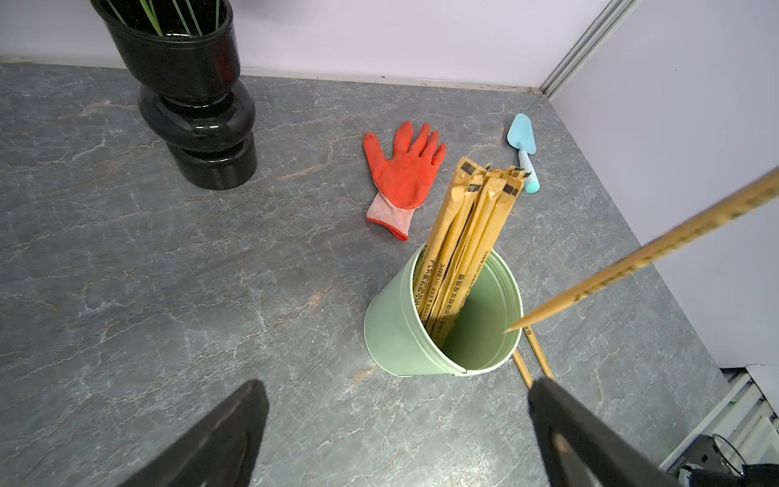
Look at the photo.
For the TCP to aim directly at the vase at pixel <196, 104>, the required in-plane correction is 0.184 meters left and 0.079 meters up.
The straight-line distance between the gripper tips and the orange glove at pixel <404, 176> is 0.376 meters.
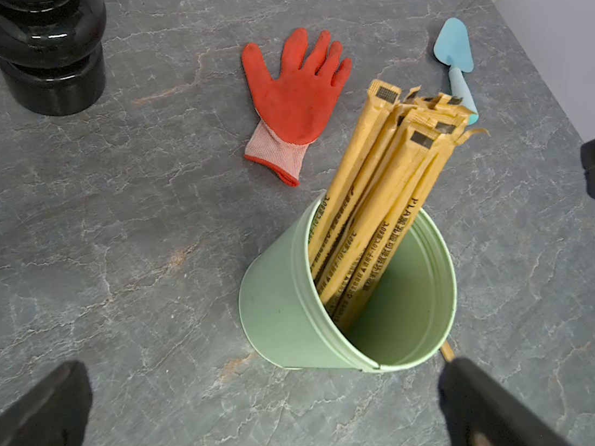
For the TCP to aim directly at the black ribbed vase at pixel <34, 6>, the required in-plane correction is 0.164 meters left and 0.070 meters up.
